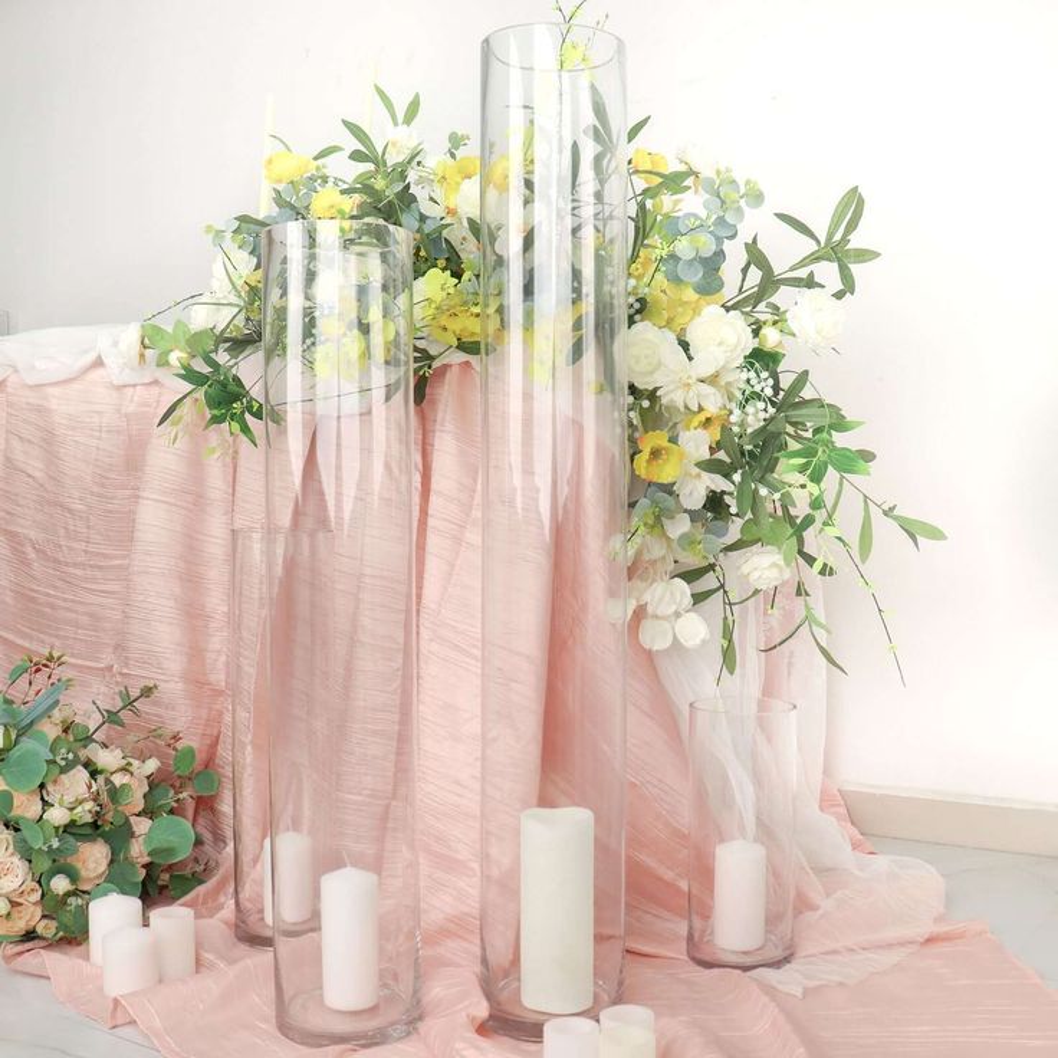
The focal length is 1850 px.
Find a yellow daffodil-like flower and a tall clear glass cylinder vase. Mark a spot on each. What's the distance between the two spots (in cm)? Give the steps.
Yellow daffodil-like flower: at (676, 304), depth ≈ 215.4 cm
Tall clear glass cylinder vase: at (552, 521), depth ≈ 190.6 cm
Gap in the image plane ≈ 29.3 cm
Depth gap = 215.4 - 190.6 = 24.8 cm
Total distance = sqrt(gap in the image plane^2 + depth gap^2) = sqrt(29.3^2 + 24.8^2) = 38.4 cm
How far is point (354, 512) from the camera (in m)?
1.89
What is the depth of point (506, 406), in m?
1.90
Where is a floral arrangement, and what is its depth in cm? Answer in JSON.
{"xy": [684, 361], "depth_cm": 210.5}
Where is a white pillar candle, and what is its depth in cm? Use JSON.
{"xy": [558, 909], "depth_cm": 189.3}
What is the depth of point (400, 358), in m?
1.91
